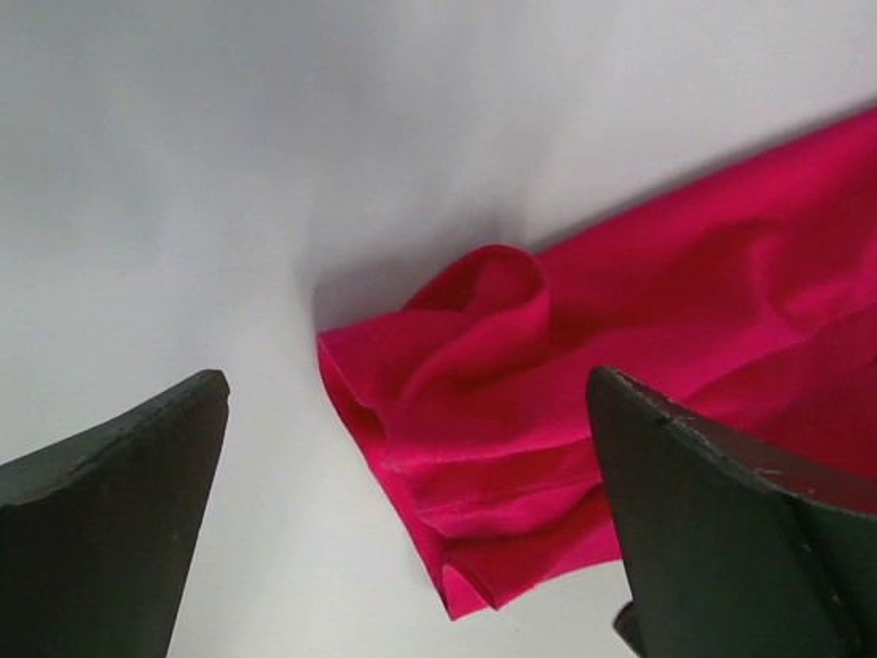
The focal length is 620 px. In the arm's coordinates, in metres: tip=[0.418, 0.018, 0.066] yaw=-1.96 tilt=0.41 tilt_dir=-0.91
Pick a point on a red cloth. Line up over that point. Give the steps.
Red cloth: pixel (751, 293)
Spot straight below the gripper: (370, 283)
Gap right in the image ≈ 0.117 m
Gap up in the image ≈ -0.005 m
Image right, in the arm's axes = (cos(yaw), sin(yaw)) = (cos(-1.96), sin(-1.96)) = (-0.379, -0.925)
Image up, in the arm's axes = (-sin(yaw), cos(yaw)) = (0.925, -0.379)
Move = gap right × image right + gap up × image up = 0.117 × (-0.379, -0.925) + (-0.005) × (0.925, -0.379) = (-0.049, -0.106) m
Goal = tip + move = (0.418, 0.018) + (-0.049, -0.106) = (0.369, -0.088) m
Distance to move = √((-0.049)² + (-0.106)²) = 0.117 m
Already lined up (within 0.02 m)? 0.117 ≥ 0.02, so no
